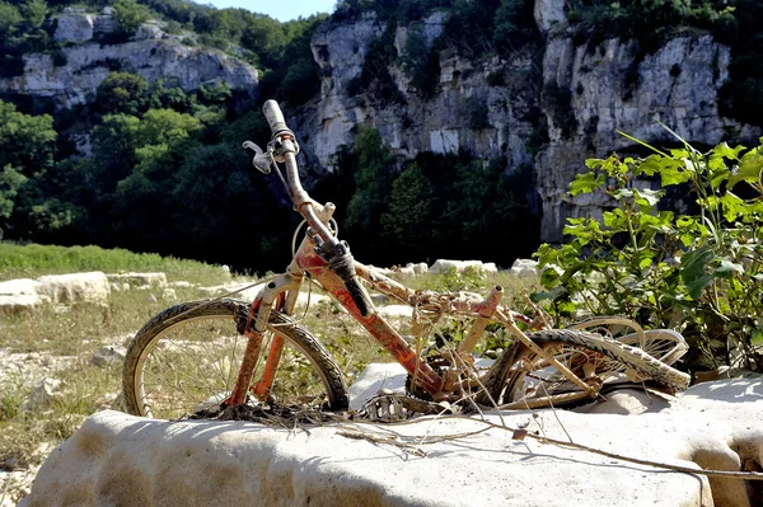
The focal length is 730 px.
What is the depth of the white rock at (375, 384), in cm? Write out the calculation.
Endpoints: (348, 394), (406, 371)
True size ≈ 32.5 cm
Apparent size = sqrt((406 - 348)^2 + (394 - 371)^2) = 62 px
Depth = focal length * true size / apparent size = 730 * 32.5 / 62 = 382.7 cm
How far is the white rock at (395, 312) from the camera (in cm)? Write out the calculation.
Endpoints: (378, 310), (412, 310)
True size ≈ 32.8 cm
Apparent size = 412 - 378 = 34 px
Depth = focal length * true size / apparent size = 730 * 32.8 / 34 = 704.2 cm
